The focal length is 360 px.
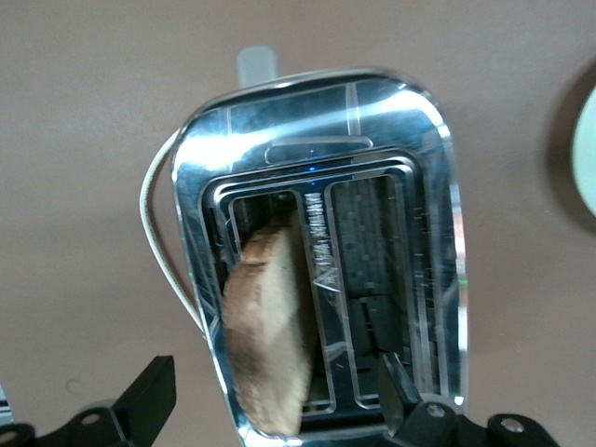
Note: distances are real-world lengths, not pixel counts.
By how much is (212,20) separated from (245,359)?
0.312 meters

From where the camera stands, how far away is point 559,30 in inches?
12.79

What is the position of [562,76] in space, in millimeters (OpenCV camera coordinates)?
(244, -141, 334)

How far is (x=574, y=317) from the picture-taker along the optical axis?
0.393 meters

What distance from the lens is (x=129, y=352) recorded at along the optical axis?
428 millimetres

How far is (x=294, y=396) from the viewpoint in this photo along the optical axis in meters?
0.200

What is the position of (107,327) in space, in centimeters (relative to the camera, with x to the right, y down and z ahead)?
(-22.7, 11.7, 42.0)

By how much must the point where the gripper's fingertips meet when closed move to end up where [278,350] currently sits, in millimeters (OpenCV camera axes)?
(-1, 0, 18)

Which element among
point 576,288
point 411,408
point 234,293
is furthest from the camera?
point 576,288

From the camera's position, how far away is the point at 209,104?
0.602 feet

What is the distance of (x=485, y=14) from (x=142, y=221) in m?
0.391

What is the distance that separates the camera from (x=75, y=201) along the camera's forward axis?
0.384 m

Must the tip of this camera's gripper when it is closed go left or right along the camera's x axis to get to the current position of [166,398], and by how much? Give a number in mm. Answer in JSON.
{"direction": "left", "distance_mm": 43}

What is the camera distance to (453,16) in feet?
1.069

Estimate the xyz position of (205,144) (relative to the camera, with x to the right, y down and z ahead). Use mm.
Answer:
(-49, -42, 183)

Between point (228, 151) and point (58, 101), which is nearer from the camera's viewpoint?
point (228, 151)

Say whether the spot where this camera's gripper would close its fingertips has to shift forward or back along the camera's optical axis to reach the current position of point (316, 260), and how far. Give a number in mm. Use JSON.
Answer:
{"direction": "forward", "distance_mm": 34}

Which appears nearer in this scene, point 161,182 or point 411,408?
point 411,408

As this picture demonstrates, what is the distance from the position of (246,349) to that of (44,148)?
1.139 feet

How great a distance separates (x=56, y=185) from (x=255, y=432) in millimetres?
332

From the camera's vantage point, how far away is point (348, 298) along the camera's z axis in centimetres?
20.8

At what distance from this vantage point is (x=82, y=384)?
0.442 metres

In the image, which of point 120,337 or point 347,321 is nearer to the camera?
point 347,321

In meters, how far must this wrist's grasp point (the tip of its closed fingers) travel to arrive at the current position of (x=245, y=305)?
0.030

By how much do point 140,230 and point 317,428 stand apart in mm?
276

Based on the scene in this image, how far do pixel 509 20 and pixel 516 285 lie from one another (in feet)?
0.857

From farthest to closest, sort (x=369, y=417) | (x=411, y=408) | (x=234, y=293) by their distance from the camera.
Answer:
(x=369, y=417) > (x=234, y=293) > (x=411, y=408)
